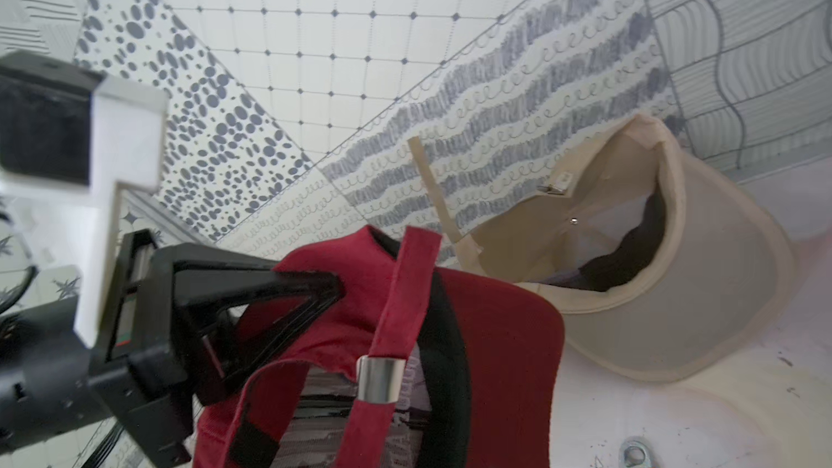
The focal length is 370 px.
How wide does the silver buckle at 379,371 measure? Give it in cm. About 1.8cm, judging by the image.
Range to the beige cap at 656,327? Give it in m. Depth: 0.336m.
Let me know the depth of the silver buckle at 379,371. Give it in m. About 0.151m from the camera.
